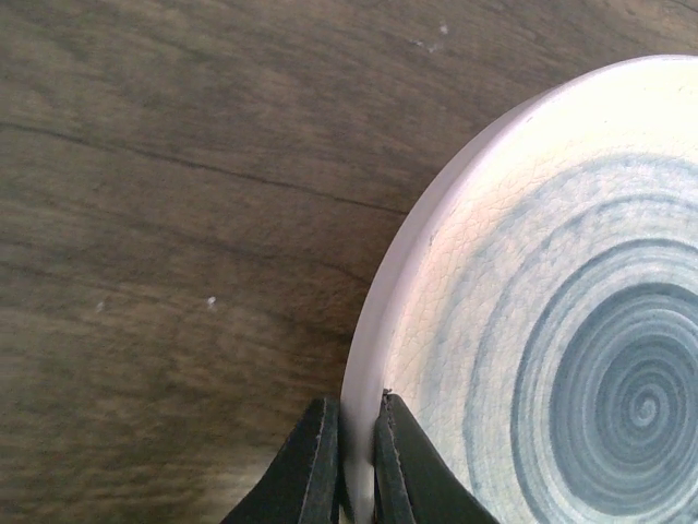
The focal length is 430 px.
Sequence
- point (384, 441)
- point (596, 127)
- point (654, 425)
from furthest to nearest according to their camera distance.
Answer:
1. point (654, 425)
2. point (596, 127)
3. point (384, 441)

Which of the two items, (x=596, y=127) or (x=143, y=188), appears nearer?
(x=596, y=127)

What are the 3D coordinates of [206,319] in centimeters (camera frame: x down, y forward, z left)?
(1.6, 13.1, 4.5)

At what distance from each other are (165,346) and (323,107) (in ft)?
0.30

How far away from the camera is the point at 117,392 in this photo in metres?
0.12

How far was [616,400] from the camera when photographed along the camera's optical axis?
118 millimetres

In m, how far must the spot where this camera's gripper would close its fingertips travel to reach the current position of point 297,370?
0.05

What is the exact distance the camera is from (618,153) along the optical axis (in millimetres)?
110

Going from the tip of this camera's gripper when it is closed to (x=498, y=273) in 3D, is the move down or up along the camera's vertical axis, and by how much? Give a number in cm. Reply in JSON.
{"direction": "up", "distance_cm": 3.3}

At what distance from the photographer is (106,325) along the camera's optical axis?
121 mm

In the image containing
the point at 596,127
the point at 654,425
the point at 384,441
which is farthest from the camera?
the point at 654,425

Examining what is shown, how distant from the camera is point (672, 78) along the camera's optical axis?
10.4cm

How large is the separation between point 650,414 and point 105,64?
18.8 centimetres

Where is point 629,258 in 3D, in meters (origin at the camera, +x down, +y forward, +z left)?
(-0.002, 0.117, -0.077)

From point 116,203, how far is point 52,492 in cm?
8.2

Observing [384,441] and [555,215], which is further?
[555,215]

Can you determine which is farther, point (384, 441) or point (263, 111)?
point (263, 111)

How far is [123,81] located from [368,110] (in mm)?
77

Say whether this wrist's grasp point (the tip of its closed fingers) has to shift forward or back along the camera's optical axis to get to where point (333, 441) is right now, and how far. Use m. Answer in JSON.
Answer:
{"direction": "back", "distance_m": 0.022}

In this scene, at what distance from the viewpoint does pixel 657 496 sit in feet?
0.41

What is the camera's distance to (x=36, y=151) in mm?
116

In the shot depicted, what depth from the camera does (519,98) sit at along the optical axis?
175mm

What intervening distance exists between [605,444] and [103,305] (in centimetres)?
14.7

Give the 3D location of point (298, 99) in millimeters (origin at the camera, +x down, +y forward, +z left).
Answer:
(-55, 142, 18)

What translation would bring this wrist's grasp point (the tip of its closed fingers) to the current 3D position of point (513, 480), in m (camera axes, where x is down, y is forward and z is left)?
(0.019, 0.011, -0.040)

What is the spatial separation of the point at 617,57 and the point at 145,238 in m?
0.21

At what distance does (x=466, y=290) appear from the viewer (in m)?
0.10
